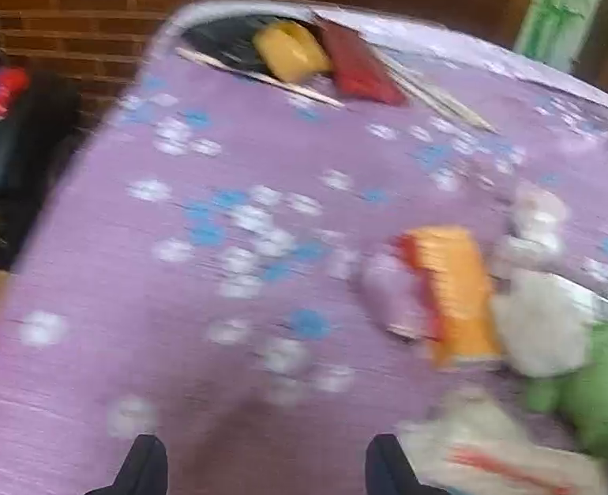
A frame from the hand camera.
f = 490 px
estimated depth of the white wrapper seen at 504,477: 220 millimeters.
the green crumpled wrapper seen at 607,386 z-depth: 239 millimeters.
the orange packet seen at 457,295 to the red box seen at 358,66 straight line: 314 millimeters.
